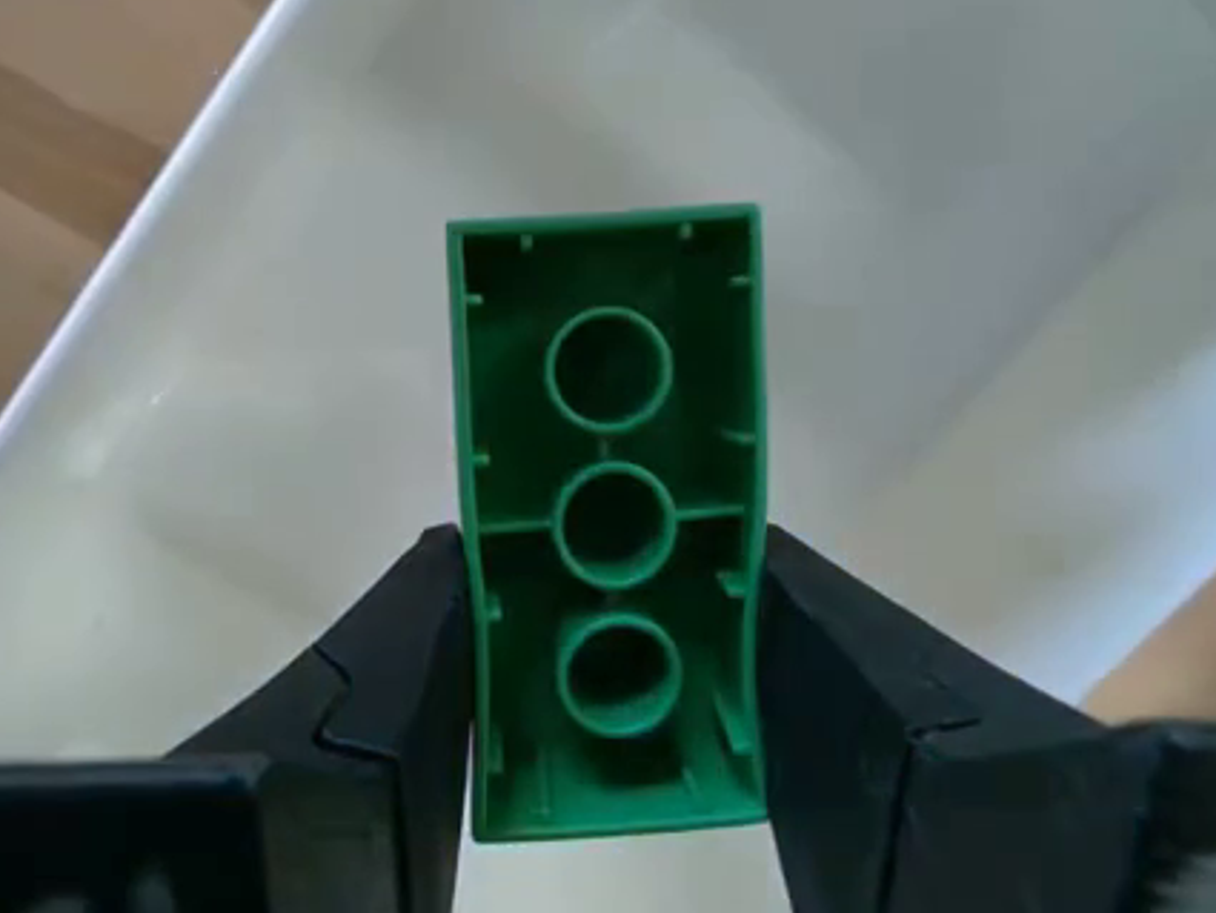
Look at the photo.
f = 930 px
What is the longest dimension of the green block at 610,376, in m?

I make the green block at 610,376 about 0.061 m.

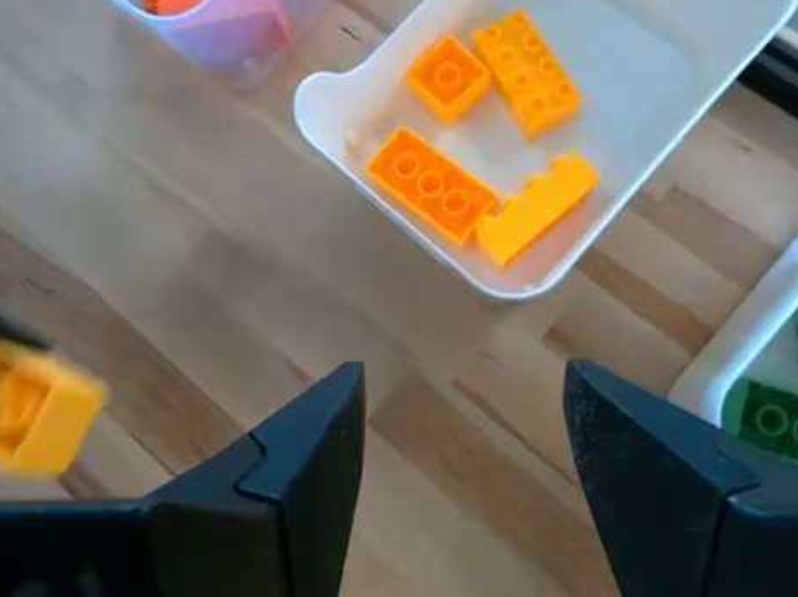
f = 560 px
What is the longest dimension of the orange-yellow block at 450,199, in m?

I make the orange-yellow block at 450,199 about 0.064 m.

